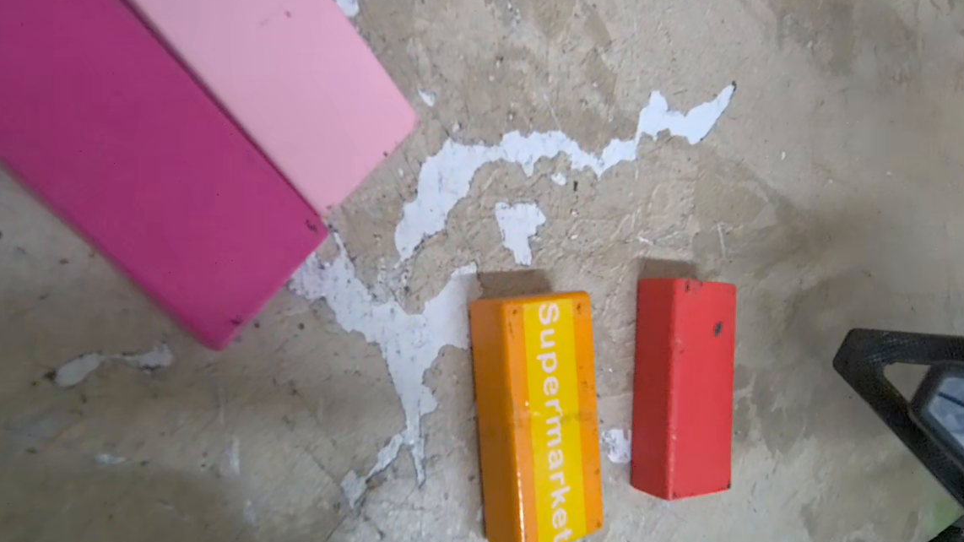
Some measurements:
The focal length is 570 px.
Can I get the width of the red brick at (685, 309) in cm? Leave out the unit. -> 3.1
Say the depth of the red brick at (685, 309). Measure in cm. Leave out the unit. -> 16.4
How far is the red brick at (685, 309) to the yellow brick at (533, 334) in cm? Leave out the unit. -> 5.5
